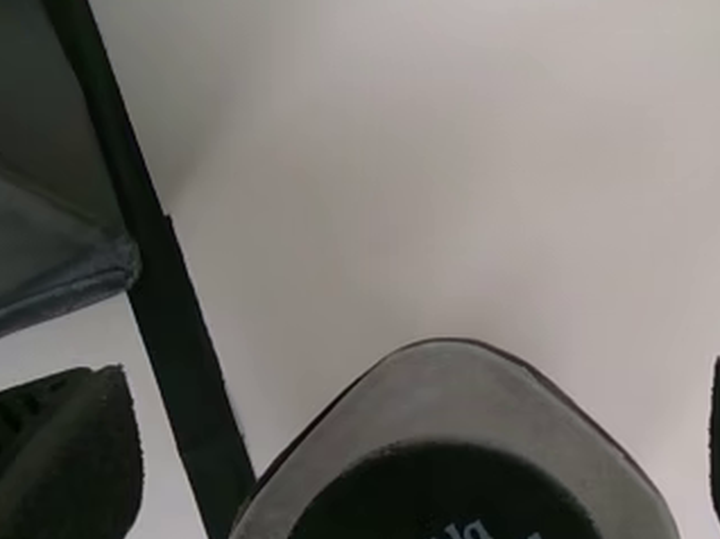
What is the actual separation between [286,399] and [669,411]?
11.5 centimetres

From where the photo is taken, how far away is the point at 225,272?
0.282m

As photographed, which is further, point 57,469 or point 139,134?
point 139,134

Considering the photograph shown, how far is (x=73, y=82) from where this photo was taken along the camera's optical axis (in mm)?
296

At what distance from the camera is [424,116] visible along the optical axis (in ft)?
0.939

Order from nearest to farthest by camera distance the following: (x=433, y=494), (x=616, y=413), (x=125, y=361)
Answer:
(x=433, y=494) < (x=616, y=413) < (x=125, y=361)

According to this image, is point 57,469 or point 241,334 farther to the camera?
point 241,334

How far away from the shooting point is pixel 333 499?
10.1 centimetres

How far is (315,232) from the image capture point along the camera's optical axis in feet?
0.925

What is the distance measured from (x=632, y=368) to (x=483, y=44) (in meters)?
0.114

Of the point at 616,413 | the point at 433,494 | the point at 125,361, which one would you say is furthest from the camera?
the point at 125,361

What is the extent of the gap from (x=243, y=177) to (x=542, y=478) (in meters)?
0.205

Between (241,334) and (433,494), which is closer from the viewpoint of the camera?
(433,494)

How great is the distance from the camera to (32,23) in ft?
0.943

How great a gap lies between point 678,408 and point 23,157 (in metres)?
0.190

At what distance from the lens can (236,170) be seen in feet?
0.949

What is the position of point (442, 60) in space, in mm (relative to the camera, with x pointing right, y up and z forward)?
(27, 67, 290)

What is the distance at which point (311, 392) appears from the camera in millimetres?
271

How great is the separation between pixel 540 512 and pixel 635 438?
173 mm

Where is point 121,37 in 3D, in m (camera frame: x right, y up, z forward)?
(-0.075, 0.074, 0.304)

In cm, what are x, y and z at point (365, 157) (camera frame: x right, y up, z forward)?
(0.3, 3.5, 28.5)

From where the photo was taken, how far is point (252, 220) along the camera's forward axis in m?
0.285

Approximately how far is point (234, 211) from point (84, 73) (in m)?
0.067
